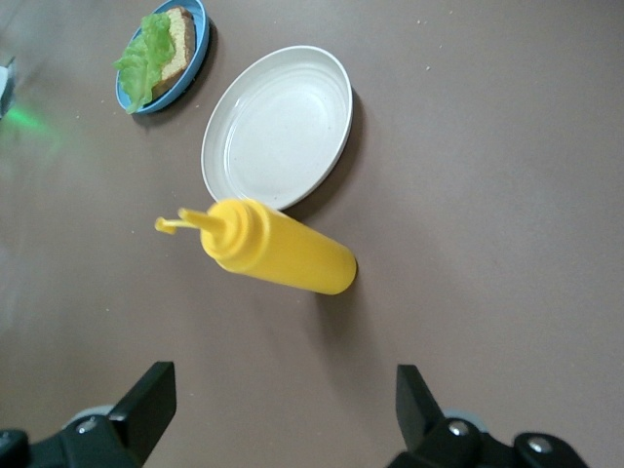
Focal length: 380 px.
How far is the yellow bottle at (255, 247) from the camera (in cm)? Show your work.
True span ≈ 4.4 cm
Endpoints: (243, 274), (274, 210)
Span in the image = √((274 - 243)² + (274 - 210)²) = 71 px
Distance = focal length × true span / span in the image = 380 × 4.4 / 71 = 23.5 cm
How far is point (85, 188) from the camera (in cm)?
62.3
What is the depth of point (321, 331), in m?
0.34
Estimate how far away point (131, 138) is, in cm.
59.2
